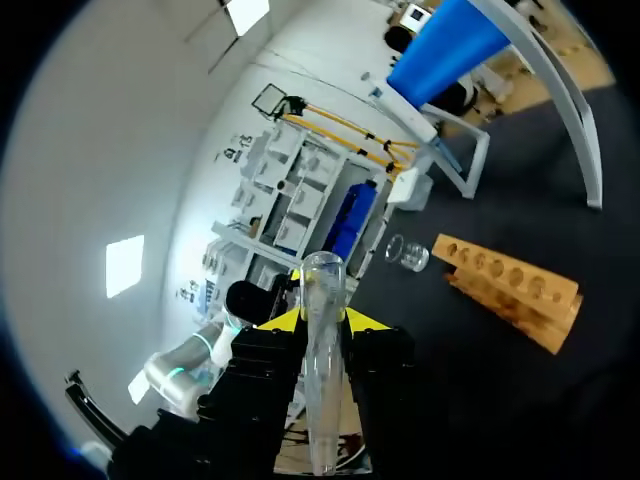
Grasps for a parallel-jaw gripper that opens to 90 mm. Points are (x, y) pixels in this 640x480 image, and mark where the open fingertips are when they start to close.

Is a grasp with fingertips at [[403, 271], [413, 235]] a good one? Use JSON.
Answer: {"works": true}

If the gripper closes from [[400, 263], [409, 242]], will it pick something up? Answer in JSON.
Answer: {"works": false, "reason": "too_narrow"}

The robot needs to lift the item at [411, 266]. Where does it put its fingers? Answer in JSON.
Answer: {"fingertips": [[397, 270], [412, 236]]}

